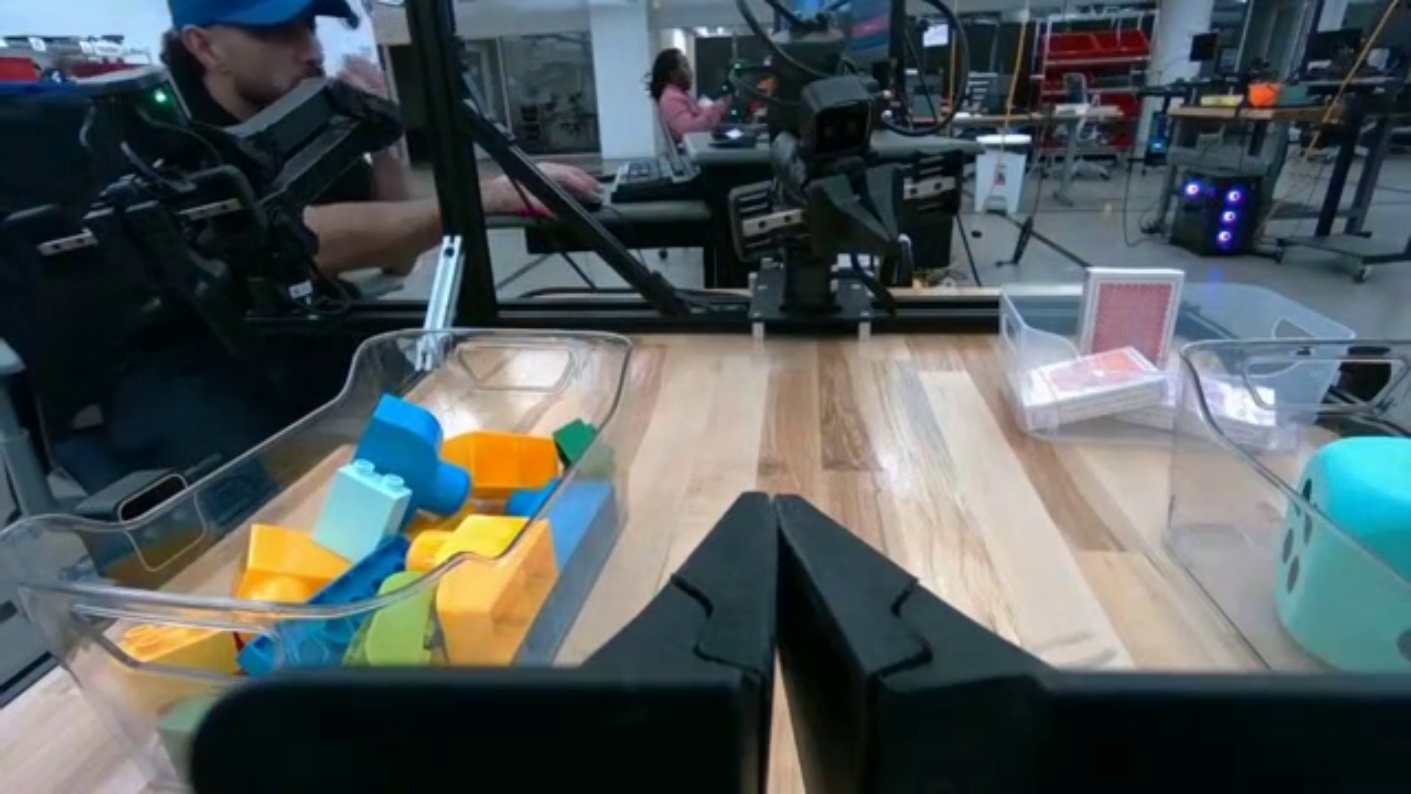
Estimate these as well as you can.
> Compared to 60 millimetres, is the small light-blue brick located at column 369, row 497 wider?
Nope.
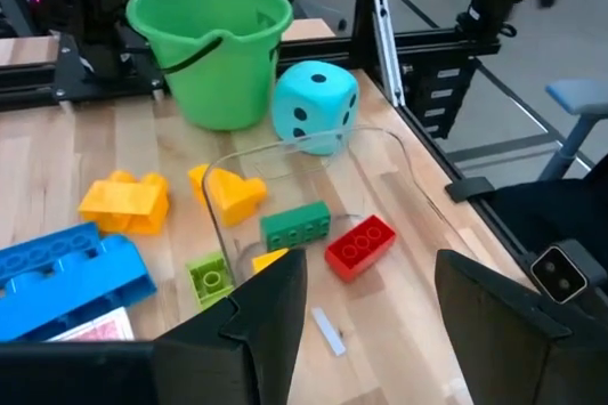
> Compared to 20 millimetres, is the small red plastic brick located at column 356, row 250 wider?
Yep.
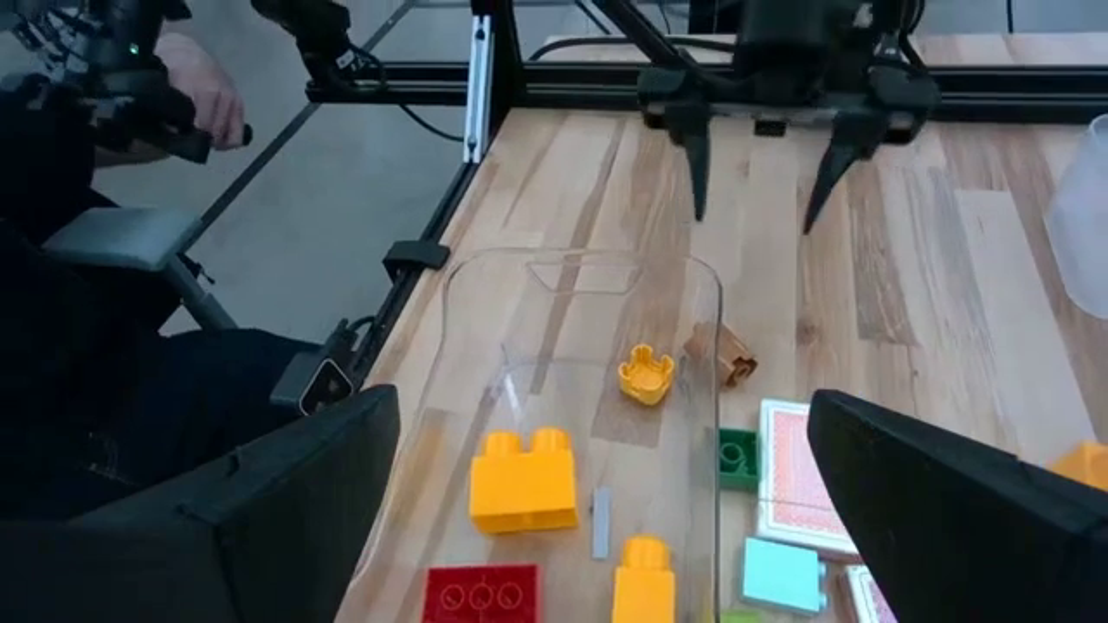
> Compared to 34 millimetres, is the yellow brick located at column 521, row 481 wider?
Yep.
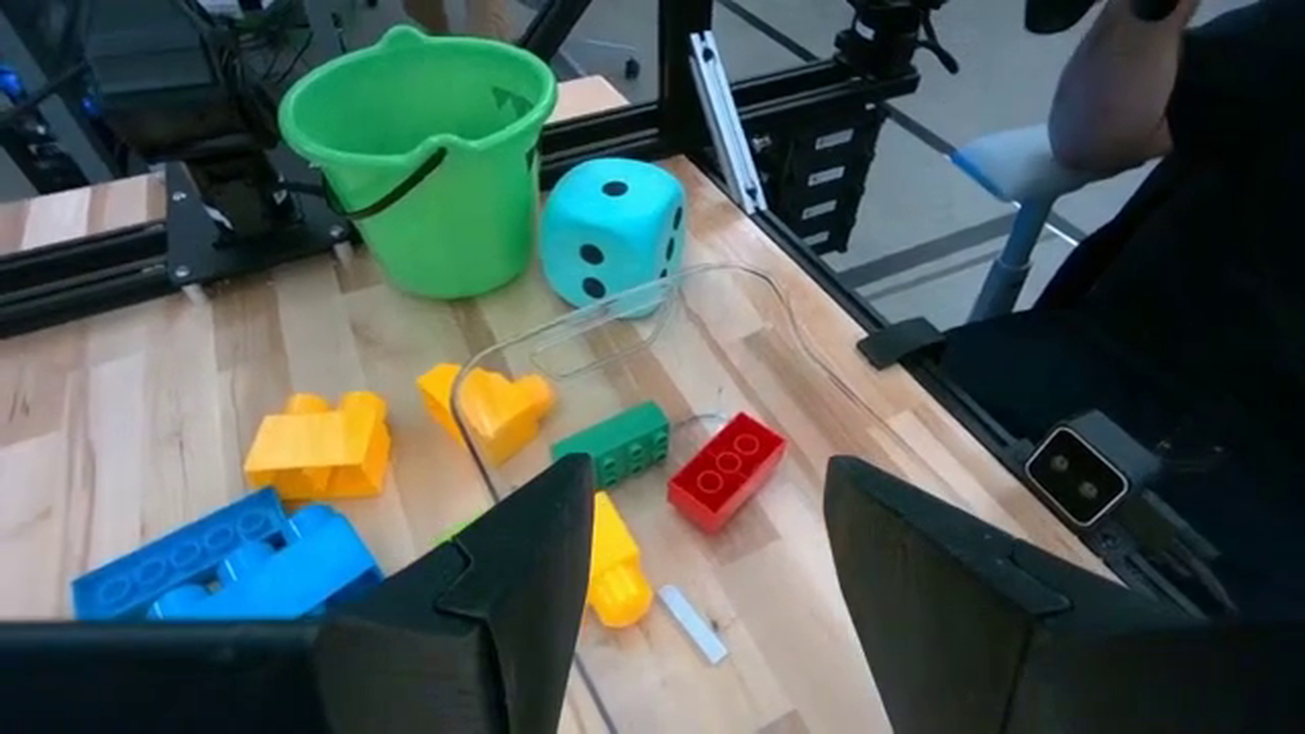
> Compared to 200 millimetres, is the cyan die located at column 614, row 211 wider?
Nope.
